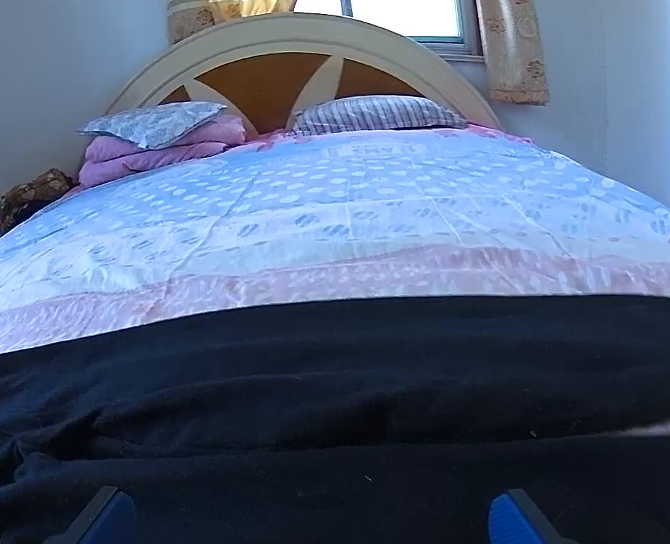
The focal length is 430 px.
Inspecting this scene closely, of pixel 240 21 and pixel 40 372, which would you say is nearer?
pixel 40 372

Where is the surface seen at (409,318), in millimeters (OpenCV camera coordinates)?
(47, 29, 271)

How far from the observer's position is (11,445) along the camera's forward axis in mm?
175

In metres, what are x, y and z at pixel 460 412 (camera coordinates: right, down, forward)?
(0.052, 0.056, 0.166)

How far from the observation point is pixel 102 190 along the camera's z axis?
44.70 inches

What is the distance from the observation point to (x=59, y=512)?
0.142 metres

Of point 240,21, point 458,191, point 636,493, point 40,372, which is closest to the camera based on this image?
point 636,493

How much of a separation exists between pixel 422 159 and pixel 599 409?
782 mm

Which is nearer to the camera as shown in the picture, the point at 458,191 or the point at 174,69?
the point at 458,191

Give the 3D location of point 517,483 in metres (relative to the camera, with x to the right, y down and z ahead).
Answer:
(0.069, 0.075, 0.136)

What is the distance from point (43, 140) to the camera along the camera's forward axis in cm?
169.7

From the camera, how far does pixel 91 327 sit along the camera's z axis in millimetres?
349

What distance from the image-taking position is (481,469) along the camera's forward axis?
0.143 m

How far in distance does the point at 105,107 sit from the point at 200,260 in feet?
5.601

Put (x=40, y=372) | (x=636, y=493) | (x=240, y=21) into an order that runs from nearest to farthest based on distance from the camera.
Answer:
(x=636, y=493), (x=40, y=372), (x=240, y=21)

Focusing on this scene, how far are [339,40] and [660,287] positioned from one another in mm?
1672

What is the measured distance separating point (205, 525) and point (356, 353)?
0.123m

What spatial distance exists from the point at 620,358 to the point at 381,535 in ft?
0.544

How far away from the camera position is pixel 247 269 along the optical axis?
41.4cm

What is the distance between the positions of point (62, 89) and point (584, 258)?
215.4cm

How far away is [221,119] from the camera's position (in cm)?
144.5

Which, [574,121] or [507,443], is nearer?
[507,443]

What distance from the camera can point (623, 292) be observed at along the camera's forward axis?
294mm
